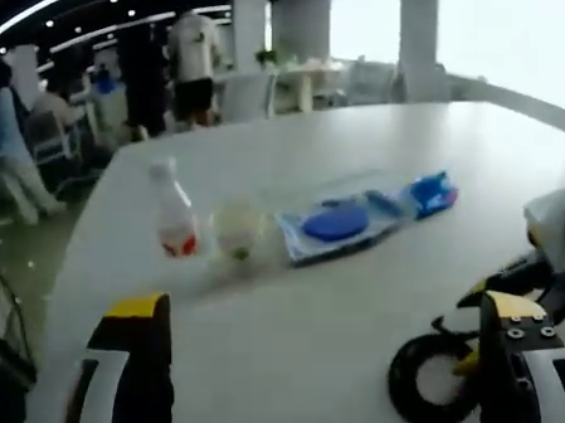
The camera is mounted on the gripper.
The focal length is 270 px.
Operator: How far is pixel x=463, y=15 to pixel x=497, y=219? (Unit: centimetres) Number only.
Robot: 259.0
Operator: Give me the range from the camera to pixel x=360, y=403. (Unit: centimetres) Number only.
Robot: 19.8
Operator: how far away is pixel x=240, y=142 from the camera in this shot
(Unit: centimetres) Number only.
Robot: 81.0
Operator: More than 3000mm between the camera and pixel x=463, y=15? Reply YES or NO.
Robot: NO
